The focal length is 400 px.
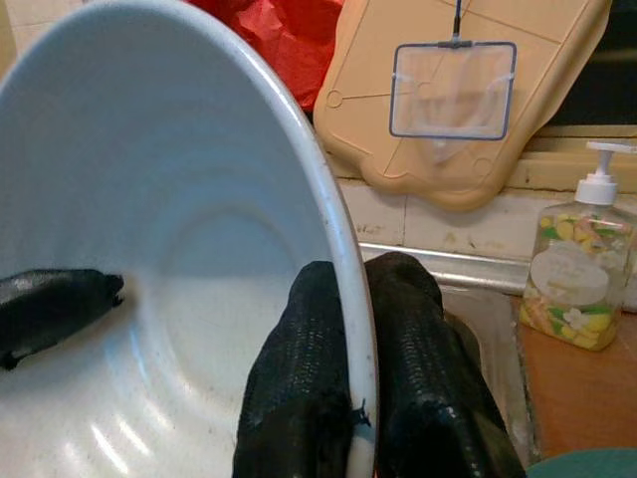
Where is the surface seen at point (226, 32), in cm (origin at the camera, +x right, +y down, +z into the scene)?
(-1.7, -3.8, 7.5)

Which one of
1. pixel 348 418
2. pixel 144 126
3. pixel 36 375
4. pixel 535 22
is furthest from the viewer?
pixel 535 22

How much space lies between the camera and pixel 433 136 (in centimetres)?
45.2

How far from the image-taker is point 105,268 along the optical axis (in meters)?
0.15

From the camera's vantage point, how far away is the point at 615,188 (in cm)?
35.6

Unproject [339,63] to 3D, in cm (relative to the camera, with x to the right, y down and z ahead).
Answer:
(3.1, -22.6, 52.4)

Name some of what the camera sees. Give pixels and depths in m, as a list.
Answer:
- beige cutting board (366,75): 0.515 m

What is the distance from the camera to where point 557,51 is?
442 millimetres

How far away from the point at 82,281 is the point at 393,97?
0.40 meters

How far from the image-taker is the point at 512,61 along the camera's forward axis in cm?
42.6

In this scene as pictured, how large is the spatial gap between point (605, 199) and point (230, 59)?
1.288 feet

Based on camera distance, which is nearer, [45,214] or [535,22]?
[45,214]

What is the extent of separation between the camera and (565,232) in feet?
1.20

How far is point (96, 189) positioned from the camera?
14.6 centimetres

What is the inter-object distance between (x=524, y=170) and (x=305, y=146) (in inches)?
19.44

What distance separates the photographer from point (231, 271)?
13.2cm

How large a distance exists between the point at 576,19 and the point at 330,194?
51.8cm

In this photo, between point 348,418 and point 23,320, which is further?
point 23,320
